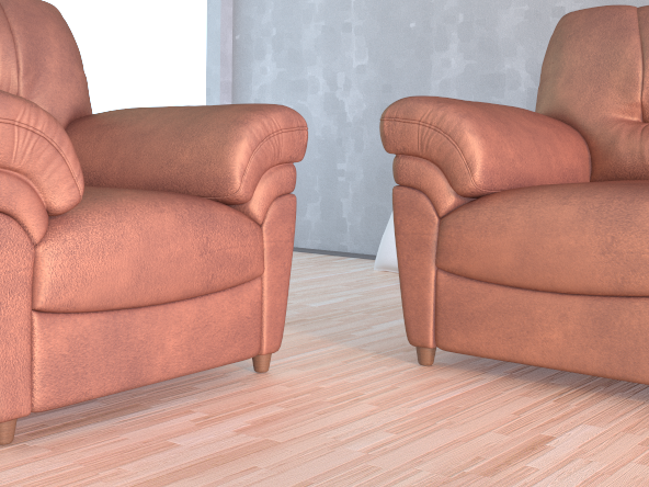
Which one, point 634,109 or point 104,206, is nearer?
point 104,206

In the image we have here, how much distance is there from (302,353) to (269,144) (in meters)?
0.60

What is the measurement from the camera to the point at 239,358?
2.16 meters

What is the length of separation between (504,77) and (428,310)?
6.56 feet

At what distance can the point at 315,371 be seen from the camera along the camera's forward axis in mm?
2302

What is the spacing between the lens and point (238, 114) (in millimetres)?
2179

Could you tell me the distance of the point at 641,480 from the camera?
5.23 feet

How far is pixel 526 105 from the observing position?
13.2ft

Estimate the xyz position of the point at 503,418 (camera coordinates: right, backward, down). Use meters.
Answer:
(0.35, -1.94, 0.34)

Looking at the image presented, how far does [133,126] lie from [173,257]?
542 mm

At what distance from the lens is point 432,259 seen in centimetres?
231

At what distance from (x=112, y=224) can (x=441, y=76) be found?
268 centimetres

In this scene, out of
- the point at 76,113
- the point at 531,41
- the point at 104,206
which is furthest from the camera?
the point at 531,41

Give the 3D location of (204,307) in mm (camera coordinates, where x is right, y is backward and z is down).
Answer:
(-253, -2056, 135)

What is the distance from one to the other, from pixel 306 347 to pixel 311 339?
0.34 feet

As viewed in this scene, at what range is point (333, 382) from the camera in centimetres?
220

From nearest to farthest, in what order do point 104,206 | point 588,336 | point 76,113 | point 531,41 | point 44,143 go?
1. point 44,143
2. point 104,206
3. point 588,336
4. point 76,113
5. point 531,41

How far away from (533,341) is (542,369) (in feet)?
0.75

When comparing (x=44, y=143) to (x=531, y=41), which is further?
(x=531, y=41)

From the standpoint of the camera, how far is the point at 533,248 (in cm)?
213

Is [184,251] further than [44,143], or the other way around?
[184,251]

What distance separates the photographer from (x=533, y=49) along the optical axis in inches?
156

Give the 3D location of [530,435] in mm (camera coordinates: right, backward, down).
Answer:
(382, -1827, 357)
